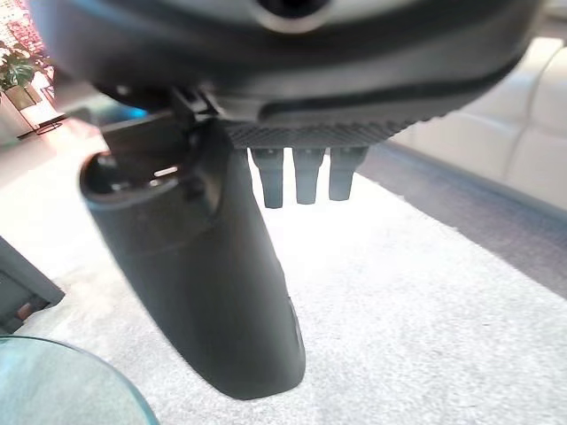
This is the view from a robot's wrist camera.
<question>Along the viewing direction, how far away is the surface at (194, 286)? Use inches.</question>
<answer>about 2.7 in</answer>
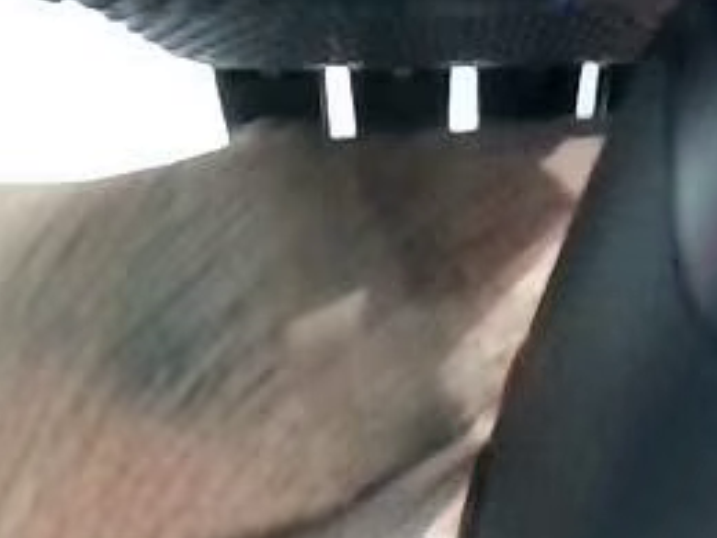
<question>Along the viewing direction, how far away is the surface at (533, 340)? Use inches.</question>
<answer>about 2.9 in</answer>
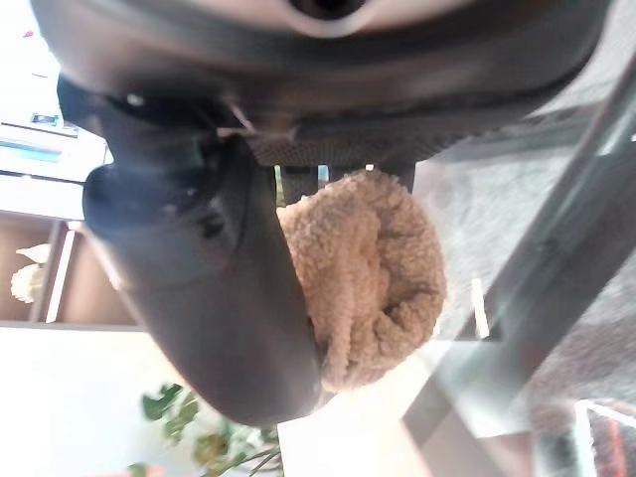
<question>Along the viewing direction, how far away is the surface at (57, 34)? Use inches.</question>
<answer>about 1.6 in</answer>
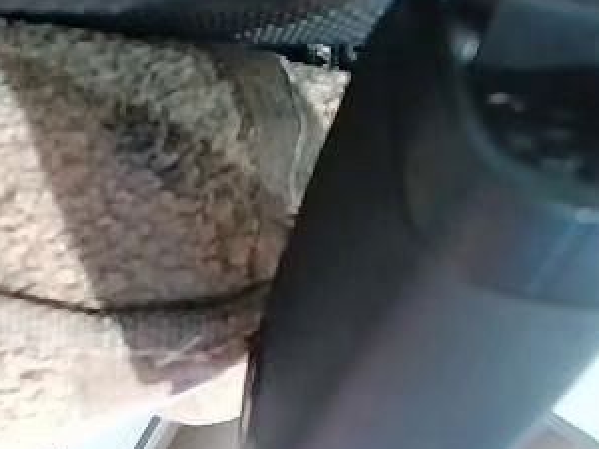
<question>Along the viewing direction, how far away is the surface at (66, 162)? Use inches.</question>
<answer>about 2.8 in</answer>
